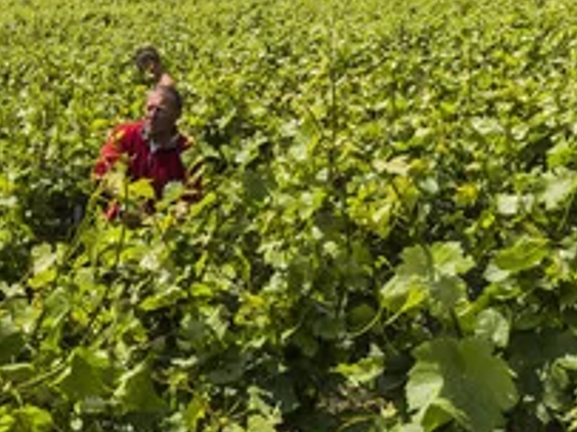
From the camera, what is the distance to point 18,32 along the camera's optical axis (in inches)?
1120

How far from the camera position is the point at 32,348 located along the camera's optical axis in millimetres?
2929

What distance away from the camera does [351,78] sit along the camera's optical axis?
1046cm

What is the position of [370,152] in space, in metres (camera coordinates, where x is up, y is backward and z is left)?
(0.35, -5.63, -0.42)

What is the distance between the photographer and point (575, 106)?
245 inches

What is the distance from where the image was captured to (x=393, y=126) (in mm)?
6366

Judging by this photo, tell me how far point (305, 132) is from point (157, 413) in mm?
2235

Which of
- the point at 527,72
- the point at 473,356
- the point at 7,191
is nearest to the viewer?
the point at 473,356

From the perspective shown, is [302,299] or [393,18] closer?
[302,299]

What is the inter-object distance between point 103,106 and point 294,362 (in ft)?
24.0

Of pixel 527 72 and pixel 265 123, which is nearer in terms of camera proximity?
pixel 265 123

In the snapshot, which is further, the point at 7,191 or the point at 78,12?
the point at 78,12

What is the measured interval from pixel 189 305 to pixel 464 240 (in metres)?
1.42

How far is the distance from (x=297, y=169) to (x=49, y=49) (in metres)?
16.7

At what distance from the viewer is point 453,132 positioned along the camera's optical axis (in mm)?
6257

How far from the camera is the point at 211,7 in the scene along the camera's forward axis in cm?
3540

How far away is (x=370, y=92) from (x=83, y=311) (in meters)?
5.89

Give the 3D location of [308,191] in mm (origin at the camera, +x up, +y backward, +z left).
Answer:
(106, -4404, -74)

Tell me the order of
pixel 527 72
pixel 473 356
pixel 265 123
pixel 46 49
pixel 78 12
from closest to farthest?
1. pixel 473 356
2. pixel 265 123
3. pixel 527 72
4. pixel 46 49
5. pixel 78 12

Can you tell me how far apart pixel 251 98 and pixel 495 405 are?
7.94 metres

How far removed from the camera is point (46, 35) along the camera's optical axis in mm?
27796

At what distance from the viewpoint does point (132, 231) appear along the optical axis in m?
4.29

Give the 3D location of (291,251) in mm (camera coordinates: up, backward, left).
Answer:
(-130, -4016, -1)
